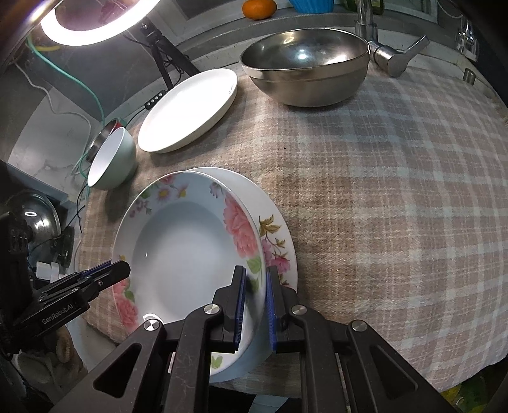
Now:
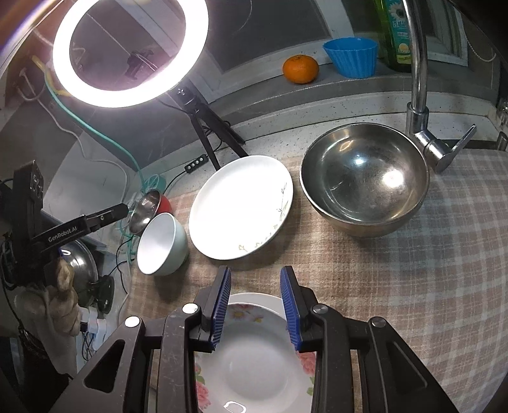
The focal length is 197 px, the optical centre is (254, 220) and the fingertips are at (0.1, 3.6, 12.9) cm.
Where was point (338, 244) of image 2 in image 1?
[284, 121]
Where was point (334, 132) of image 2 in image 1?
[280, 35]
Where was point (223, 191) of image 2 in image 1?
[175, 105]
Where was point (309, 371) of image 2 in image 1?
[244, 254]
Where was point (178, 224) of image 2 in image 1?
[128, 134]
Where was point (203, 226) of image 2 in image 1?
[151, 135]
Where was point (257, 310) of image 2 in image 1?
[182, 178]
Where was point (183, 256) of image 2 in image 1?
[129, 164]
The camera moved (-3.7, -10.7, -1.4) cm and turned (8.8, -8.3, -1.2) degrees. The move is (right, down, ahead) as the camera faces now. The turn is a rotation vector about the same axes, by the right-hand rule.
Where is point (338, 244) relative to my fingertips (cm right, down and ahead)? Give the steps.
Same point in image 1: (284, 121)
Lens distortion: too large to triangulate
Depth by eye ≈ 21.9 cm
Right of the camera ≈ 10.1 cm
Down from the camera ≈ 2.8 cm
Offset = (right, down, depth) - fingertips = (10.1, 2.8, 21.9) - (0.1, 3.6, 12.9) = (10.0, -0.8, 9.0) cm
Between the fingers? no
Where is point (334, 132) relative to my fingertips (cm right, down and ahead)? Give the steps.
Same point in image 1: (280, 35)
Lens distortion: too large to triangulate
Depth by eye ≈ 21.4 cm
Right of the camera ≈ 9.9 cm
Down from the camera ≈ -10.9 cm
Offset = (right, down, depth) - fingertips = (9.9, -10.9, 21.4) - (0.1, 3.6, 12.9) = (9.8, -14.5, 8.5) cm
Between the fingers? no
